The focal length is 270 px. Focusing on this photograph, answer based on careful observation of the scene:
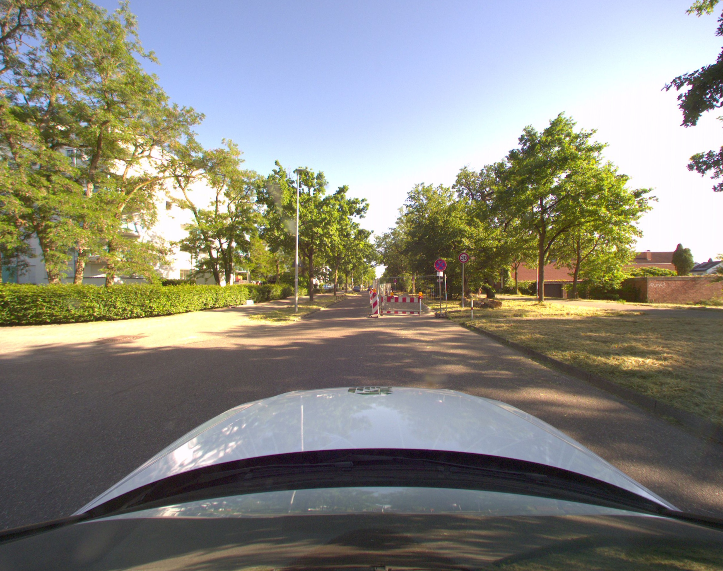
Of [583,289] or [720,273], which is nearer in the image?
[720,273]

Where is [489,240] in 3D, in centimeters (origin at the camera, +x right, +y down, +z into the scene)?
(941, -327, 2070)

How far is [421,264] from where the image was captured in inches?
1077

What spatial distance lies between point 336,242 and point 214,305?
1004cm

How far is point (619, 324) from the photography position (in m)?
8.87

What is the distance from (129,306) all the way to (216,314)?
145 inches

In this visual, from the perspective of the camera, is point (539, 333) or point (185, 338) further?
point (185, 338)

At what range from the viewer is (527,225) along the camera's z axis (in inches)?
714

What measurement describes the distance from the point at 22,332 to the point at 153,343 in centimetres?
618

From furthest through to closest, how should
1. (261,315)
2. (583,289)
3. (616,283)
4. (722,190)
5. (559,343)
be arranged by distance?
(583,289) > (616,283) > (261,315) > (722,190) > (559,343)

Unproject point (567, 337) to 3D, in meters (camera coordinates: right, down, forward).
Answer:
(5.10, 1.34, 6.86)

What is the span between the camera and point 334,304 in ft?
82.3

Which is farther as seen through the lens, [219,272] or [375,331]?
[219,272]

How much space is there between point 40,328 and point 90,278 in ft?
61.4

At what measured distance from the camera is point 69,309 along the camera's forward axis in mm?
10963

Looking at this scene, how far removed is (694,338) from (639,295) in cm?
2216

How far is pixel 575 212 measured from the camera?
1395cm

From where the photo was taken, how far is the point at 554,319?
1052cm

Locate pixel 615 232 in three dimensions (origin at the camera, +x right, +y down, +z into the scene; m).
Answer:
(14.62, -2.97, 15.87)

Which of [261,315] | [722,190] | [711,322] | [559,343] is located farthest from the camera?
[261,315]

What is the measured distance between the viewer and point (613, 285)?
2352 centimetres

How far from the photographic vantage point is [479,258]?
2289 cm

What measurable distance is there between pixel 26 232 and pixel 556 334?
26.0 m
